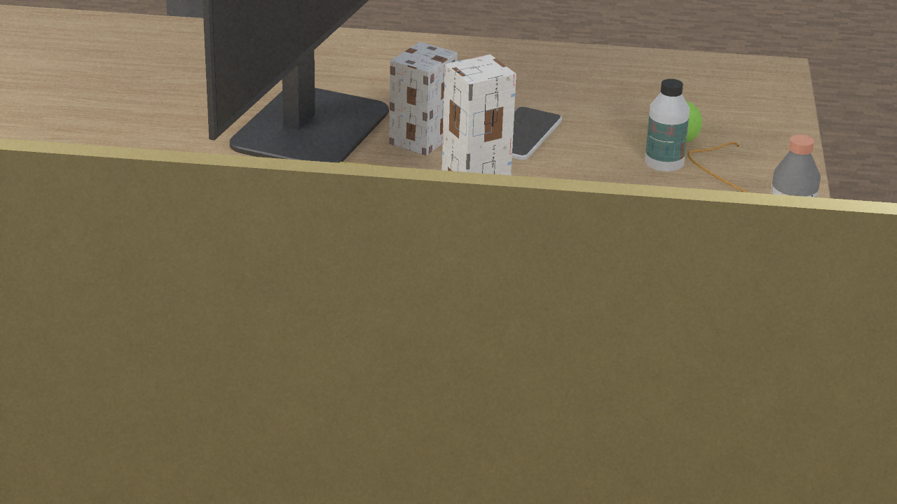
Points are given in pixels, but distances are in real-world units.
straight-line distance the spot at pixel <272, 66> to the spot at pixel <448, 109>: 0.3 meters.
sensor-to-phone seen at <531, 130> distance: 2.6 meters.
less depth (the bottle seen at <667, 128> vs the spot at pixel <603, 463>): The spot at pixel <603, 463>.
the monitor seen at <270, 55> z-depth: 2.4 meters.
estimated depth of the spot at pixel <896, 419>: 1.6 meters.
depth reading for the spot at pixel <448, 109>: 2.3 meters.
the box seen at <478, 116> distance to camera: 2.3 meters.
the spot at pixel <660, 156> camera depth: 2.5 meters.
